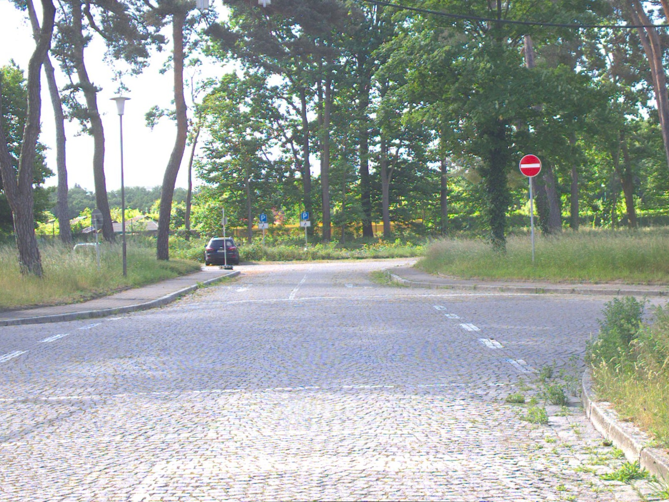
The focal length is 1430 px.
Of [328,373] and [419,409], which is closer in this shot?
[419,409]

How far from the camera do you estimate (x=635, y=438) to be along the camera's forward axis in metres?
9.72

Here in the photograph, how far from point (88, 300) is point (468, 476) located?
24.6m

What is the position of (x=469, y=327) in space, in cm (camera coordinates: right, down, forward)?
(198, 112, 2095)

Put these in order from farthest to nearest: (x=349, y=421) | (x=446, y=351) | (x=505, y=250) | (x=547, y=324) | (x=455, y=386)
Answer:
(x=505, y=250)
(x=547, y=324)
(x=446, y=351)
(x=455, y=386)
(x=349, y=421)

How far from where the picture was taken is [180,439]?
417 inches

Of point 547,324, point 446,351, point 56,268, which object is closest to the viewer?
point 446,351

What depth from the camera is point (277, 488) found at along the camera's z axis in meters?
8.55

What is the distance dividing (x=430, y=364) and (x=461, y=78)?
2728 cm

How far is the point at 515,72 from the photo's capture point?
41242 millimetres

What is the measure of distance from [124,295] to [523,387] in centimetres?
2251

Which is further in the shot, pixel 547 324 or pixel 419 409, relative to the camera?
pixel 547 324

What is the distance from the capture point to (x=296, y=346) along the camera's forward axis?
18.5 meters

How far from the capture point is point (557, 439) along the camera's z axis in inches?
419

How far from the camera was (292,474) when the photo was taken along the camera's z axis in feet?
29.7

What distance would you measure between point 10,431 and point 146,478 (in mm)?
2831

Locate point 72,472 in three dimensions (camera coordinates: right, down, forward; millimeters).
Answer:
(-1683, 1415, 9251)

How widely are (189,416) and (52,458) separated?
2.07 metres

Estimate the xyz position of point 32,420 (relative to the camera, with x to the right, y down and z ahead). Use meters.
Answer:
(-2.56, 1.43, 12.21)

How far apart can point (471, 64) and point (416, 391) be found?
29692 mm

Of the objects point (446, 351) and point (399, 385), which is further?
point (446, 351)

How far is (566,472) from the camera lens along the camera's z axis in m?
9.16

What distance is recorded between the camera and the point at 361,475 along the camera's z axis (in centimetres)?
889
